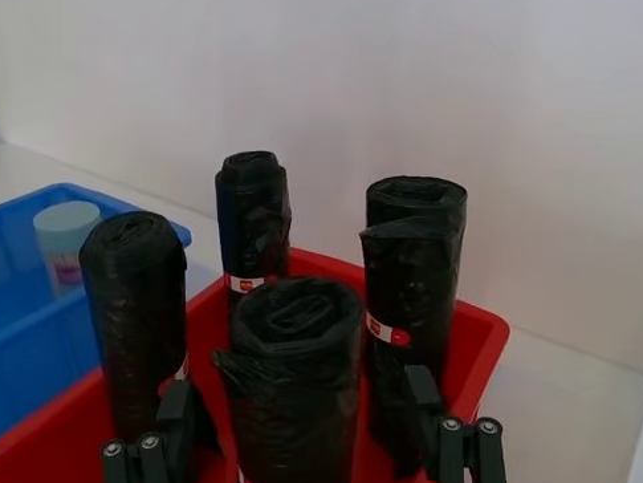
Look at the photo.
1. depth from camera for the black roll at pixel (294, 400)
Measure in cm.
16.3
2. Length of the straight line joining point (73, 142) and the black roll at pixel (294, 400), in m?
0.614
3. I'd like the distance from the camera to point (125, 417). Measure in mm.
236
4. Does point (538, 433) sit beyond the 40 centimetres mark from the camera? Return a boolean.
false
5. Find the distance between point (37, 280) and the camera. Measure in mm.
449
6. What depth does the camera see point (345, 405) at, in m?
0.177
